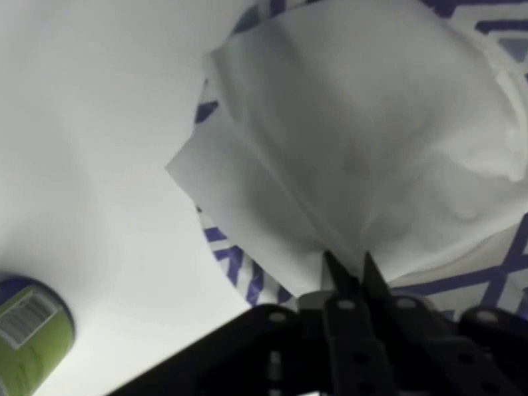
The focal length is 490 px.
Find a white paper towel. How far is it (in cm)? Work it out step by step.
Pixel: (352, 157)
Endpoints: (216, 220), (488, 64)
Size in the image = √((488 - 216)² + (220 - 64)²) = 314 px
Real size ≈ 10.4 cm
Depth = focal length · real size / size in the image = 490 · 10.4 / 314 = 16.2 cm
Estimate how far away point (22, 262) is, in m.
0.243
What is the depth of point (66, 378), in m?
0.265
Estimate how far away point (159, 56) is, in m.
0.197
